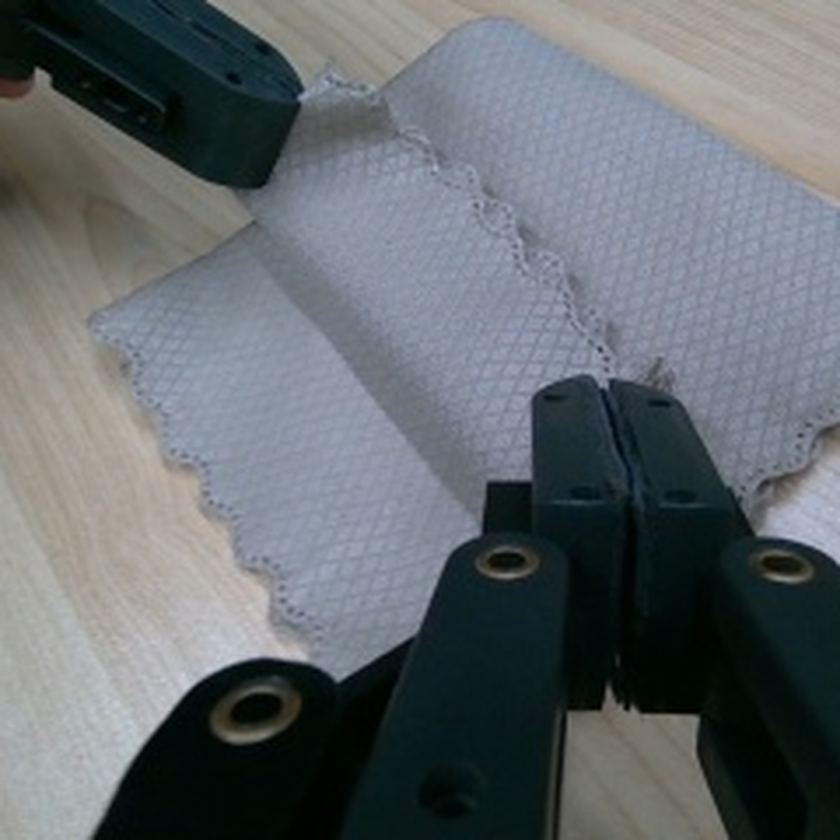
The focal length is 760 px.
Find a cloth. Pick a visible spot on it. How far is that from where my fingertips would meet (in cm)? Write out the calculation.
Where the fingertips would meet: pixel (598, 464), depth ~ 11.2 cm
Cloth: pixel (516, 236), depth ~ 14.1 cm
Ahead = object depth - fingertip depth = 14.1 - 11.2 = 2.9 cm
Right of the fingertips ~ -1.3 cm
Down from the fingertips ~ -4.0 cm
Total distance = sqrt(ahead**2 + right**2 + down**2) = sqrt(2.9**2 + (-1.3)**2 + (-4.0)**2) = 5.1 cm
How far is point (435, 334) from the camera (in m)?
0.129
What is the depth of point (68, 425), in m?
0.153
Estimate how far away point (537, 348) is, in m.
0.122
